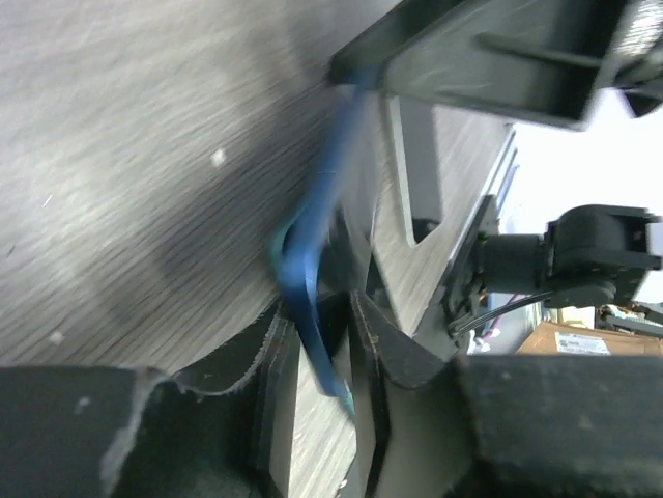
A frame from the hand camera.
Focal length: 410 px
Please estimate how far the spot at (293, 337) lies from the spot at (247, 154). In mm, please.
Approximately 90 mm.

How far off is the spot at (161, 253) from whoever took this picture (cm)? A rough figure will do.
Approximately 14 cm.

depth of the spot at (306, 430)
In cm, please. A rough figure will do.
Approximately 20 cm.

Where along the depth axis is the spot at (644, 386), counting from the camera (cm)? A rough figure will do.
Approximately 3 cm.

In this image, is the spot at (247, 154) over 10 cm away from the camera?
Yes.

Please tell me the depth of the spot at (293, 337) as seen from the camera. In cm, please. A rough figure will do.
Approximately 11 cm.

